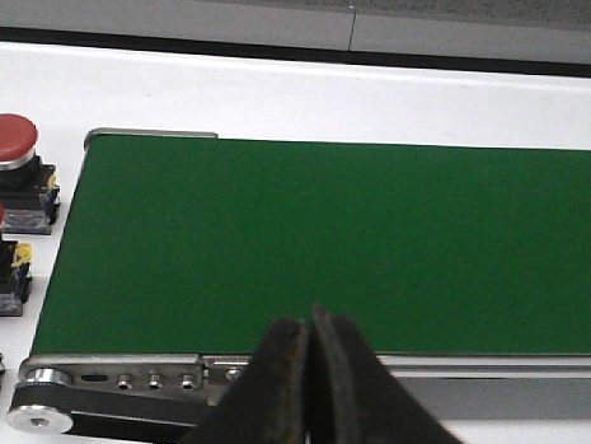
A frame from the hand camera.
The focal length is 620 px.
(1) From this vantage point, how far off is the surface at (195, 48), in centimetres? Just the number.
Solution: 56.1
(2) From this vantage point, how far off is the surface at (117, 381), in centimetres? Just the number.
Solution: 28.9
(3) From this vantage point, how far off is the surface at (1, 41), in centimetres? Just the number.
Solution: 54.8
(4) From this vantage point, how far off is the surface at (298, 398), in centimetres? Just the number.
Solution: 8.6
